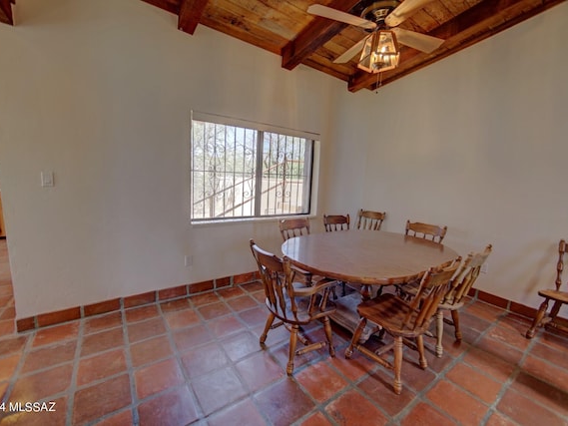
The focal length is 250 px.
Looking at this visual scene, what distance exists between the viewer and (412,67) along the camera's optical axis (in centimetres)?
311

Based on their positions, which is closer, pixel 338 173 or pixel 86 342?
pixel 86 342

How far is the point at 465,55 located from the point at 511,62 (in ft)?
1.48

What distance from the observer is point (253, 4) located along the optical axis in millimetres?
2224

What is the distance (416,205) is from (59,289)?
382 cm

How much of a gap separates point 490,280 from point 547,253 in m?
0.56

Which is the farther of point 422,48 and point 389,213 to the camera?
point 389,213

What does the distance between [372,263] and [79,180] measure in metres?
2.42

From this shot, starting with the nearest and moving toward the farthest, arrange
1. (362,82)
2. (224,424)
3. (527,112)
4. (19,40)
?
(224,424), (19,40), (527,112), (362,82)

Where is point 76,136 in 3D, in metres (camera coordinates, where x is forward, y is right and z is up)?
(2.08, -1.67, 0.62)

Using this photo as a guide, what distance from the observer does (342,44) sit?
2.80m

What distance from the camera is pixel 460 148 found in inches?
110

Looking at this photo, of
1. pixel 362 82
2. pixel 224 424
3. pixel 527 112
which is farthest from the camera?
pixel 362 82

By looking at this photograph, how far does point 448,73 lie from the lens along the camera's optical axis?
2.85 m

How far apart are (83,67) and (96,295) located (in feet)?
6.32

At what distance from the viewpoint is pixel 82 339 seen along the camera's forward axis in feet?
6.50

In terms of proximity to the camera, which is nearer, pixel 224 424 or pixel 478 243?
pixel 224 424

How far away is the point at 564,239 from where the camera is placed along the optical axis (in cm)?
220

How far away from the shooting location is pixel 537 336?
7.05 feet

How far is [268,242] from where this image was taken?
3.28 meters

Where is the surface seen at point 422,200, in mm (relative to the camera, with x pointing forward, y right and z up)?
(3162, 1754, 165)

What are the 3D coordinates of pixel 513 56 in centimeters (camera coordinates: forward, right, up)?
(241, 223, 152)

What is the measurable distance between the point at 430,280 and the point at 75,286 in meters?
2.74
